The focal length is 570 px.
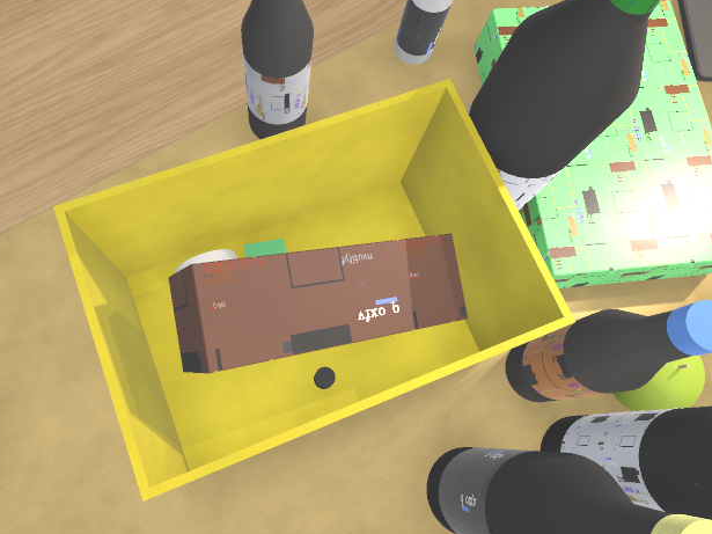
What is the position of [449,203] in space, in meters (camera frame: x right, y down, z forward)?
(0.080, -0.055, 0.505)

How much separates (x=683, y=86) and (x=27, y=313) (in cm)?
67.9

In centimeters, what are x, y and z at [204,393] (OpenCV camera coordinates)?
(-13.8, 11.5, 51.1)

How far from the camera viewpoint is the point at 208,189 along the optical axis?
432 millimetres

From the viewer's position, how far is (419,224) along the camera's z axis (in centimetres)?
58.7

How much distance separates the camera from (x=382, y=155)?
513mm

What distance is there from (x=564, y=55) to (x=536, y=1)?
0.400m

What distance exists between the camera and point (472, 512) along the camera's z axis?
398mm

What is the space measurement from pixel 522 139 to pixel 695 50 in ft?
1.389

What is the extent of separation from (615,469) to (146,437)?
0.330 metres

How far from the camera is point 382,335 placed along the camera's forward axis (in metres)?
0.415

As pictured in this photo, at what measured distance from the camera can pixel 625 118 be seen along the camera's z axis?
1.924ft

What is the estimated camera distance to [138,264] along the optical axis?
514mm

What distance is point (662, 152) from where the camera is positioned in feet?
1.905

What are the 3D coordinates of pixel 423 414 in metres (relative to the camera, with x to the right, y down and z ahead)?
(0.061, 0.136, 0.536)

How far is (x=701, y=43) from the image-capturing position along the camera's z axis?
687 mm

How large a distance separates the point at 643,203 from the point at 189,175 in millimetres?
419
